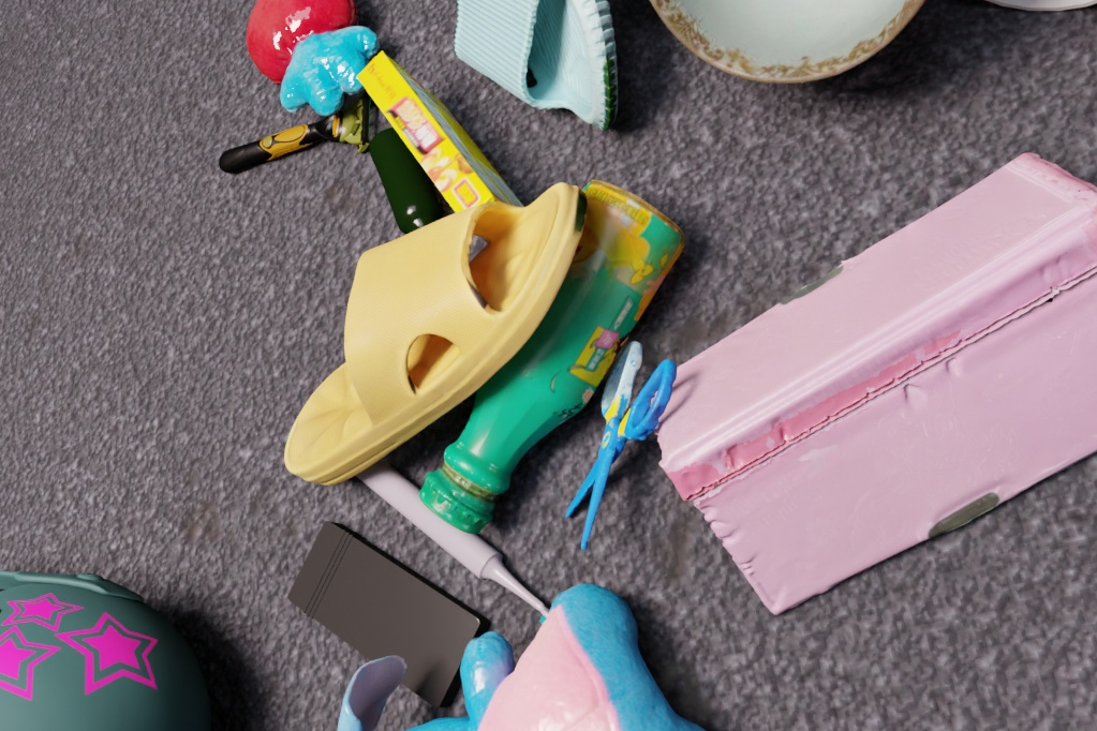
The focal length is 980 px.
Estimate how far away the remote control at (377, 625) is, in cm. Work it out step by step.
Edges: (304, 560), (459, 664)
Physical size parallel to the image plane ~ 11.4 cm
Size in the image = sqrt((459 - 304)**2 + (664 - 560)**2) = 187 px
Distance = focal length * physical size / size in the image = 980 * 11.4 / 187 = 59.7 cm
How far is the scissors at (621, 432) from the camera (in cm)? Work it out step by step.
Edges: (666, 360), (583, 549)
Physical size parallel to the image plane ~ 11.4 cm
Size in the image = sqrt((666 - 583)**2 + (549 - 360)**2) = 206 px
Distance = focal length * physical size / size in the image = 980 * 11.4 / 206 = 54.2 cm
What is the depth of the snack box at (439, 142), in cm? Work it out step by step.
Edges: (373, 57), (487, 202)
Physical size parallel to the image plane ~ 11.8 cm
Size in the image = sqrt((487 - 373)**2 + (202 - 57)**2) = 184 px
Distance = focal length * physical size / size in the image = 980 * 11.8 / 184 = 62.8 cm
